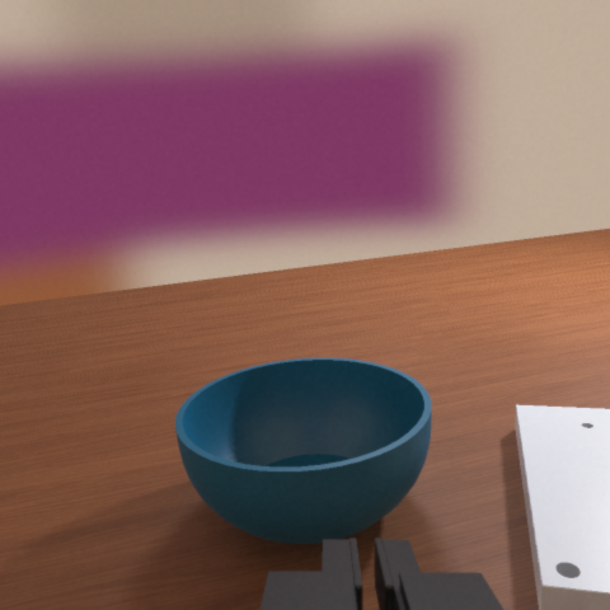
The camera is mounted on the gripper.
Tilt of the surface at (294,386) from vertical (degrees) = 8
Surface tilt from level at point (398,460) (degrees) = 88
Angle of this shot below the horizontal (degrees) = 16
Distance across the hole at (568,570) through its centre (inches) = 0.4
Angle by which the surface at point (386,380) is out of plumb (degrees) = 2
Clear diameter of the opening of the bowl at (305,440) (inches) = 6.0
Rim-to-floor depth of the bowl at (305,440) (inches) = 2.5
